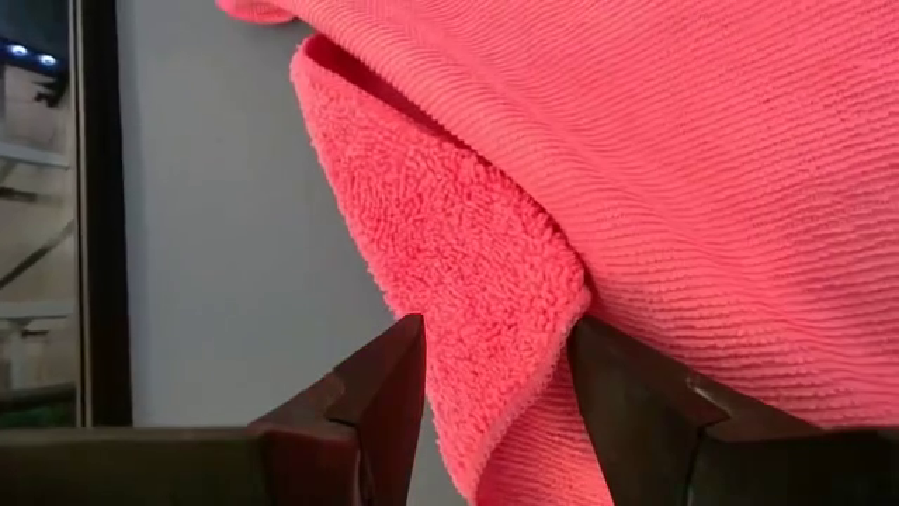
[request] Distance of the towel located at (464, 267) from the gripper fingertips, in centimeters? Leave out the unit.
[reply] 2.0
